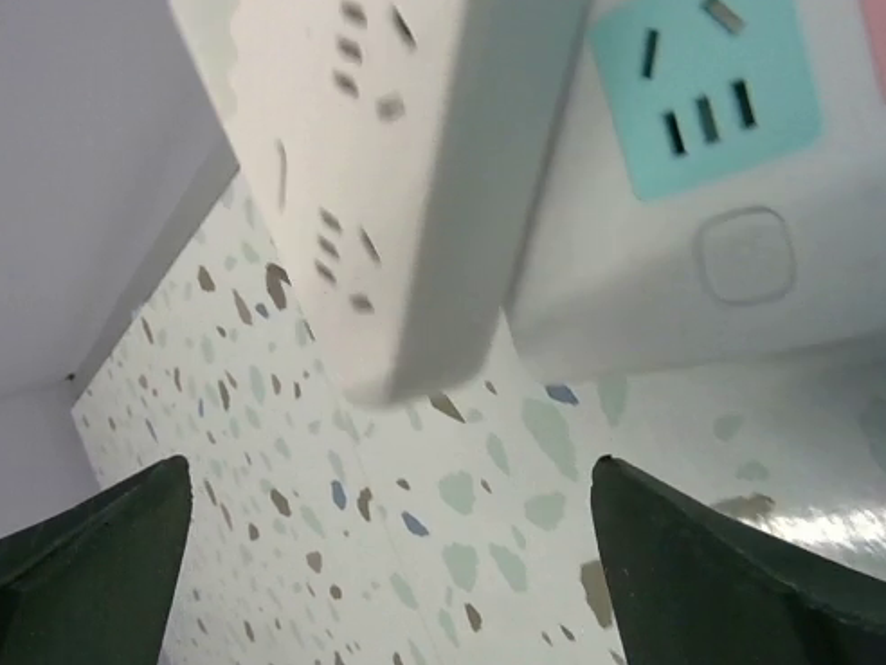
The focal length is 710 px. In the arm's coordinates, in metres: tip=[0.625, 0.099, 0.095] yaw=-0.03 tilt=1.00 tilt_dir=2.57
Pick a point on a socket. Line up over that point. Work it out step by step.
Socket: at (703, 65)
Where the gripper would land: (606, 391)
Error right in the image ≈ 0.034 m
Error up in the image ≈ 0.079 m
Image right, in the arm's axes = (cos(yaw), sin(yaw)) = (cos(-0.03), sin(-0.03)) = (1.000, -0.030)
Image up, in the arm's axes = (-sin(yaw), cos(yaw)) = (0.030, 1.000)
Move = error right × image right + error up × image up = 0.034 × (1.000, -0.030) + 0.079 × (0.030, 1.000) = (0.036, 0.078) m
New position = tip + move = (0.625, 0.099) + (0.036, 0.078) = (0.661, 0.177) m
Length of the move = √(0.036² + 0.078²) = 0.086 m
Lined up before the move (within 0.02 m)? 0.086 ≥ 0.02, so no
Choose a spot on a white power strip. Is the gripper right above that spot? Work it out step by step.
White power strip: at (368, 164)
Where the gripper would land: (606, 391)
Error right in the image ≈ -0.010 m
Error up in the image ≈ 0.062 m
Image right, in the arm's axes = (cos(yaw), sin(yaw)) = (cos(-0.03), sin(-0.03)) = (1.000, -0.030)
Image up, in the arm's axes = (-sin(yaw), cos(yaw)) = (0.030, 1.000)
Move = error right × image right + error up × image up = -0.010 × (1.000, -0.030) + 0.062 × (0.030, 1.000) = (-0.008, 0.062) m
New position = tip + move = (0.625, 0.099) + (-0.008, 0.062) = (0.617, 0.161) m
Length of the move = √((-0.008)² + 0.062²) = 0.063 m
Lined up (within 0.02 m)? 0.063 ≥ 0.02, so no
